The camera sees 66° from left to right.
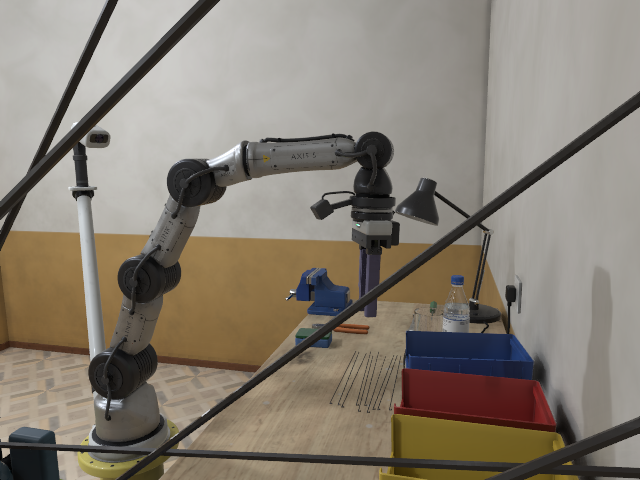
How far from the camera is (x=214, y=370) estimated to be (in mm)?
3299

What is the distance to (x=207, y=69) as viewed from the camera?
3.017 m

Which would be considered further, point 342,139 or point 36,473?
point 342,139

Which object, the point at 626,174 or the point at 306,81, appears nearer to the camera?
the point at 626,174

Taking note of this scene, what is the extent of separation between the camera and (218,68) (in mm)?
2999

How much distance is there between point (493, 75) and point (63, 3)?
8.998 ft

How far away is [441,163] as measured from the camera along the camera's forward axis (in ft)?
9.054

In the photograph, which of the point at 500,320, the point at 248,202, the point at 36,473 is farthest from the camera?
the point at 248,202

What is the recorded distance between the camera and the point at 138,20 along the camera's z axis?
3080 mm

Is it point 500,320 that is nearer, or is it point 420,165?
point 500,320

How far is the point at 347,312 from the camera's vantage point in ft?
0.333

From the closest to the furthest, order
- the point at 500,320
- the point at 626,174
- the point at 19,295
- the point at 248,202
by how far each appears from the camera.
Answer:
the point at 626,174
the point at 500,320
the point at 248,202
the point at 19,295

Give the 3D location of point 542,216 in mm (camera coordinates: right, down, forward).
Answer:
(463, -49, 1021)

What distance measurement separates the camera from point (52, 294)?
11.764 feet

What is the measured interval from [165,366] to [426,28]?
2692 millimetres

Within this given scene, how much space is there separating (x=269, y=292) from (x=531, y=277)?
86.27 inches

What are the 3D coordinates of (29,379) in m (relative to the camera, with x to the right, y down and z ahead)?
(-1.887, 0.906, 3.192)

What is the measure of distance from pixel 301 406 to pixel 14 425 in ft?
7.741

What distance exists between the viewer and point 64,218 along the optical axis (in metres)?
3.454

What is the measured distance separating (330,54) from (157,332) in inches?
85.11

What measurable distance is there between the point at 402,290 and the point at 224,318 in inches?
47.01

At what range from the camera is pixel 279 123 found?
9.702ft

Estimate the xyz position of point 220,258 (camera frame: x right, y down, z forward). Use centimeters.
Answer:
(-64.8, 12.0, 319.9)
